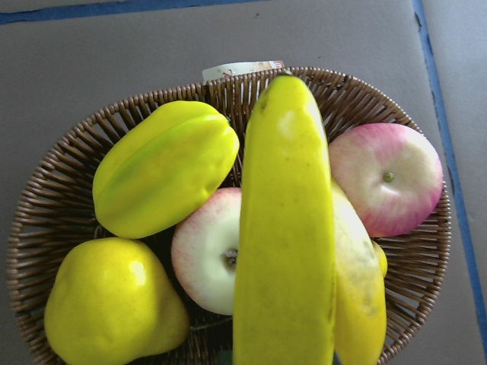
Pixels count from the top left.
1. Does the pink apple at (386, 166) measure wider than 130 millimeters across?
no
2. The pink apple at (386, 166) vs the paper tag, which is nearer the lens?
the pink apple
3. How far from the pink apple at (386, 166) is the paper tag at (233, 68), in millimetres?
roughly 140 millimeters
